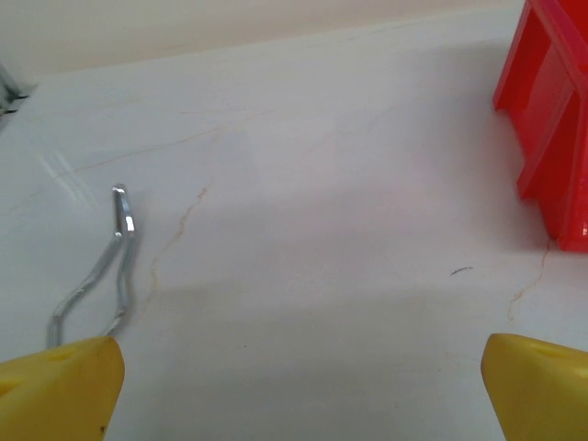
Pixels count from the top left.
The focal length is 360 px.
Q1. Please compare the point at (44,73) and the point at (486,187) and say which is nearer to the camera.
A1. The point at (486,187).

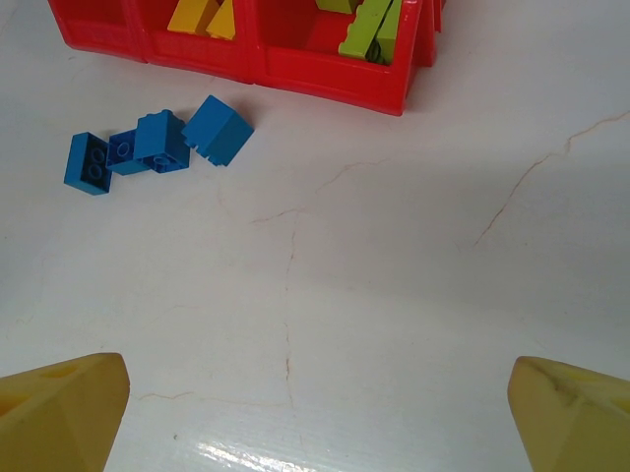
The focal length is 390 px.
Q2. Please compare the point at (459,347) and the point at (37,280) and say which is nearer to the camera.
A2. The point at (459,347).

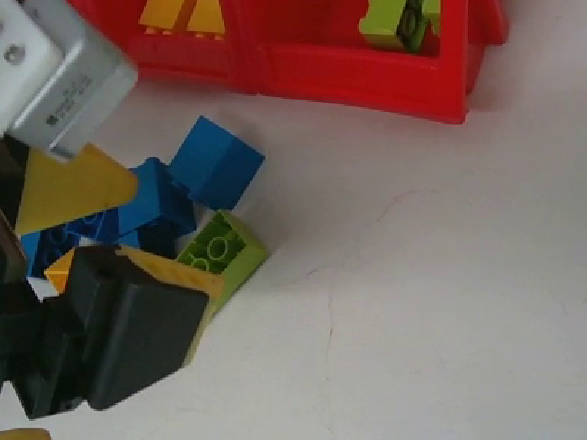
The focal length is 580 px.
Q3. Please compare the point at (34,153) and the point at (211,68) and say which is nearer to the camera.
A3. The point at (34,153).

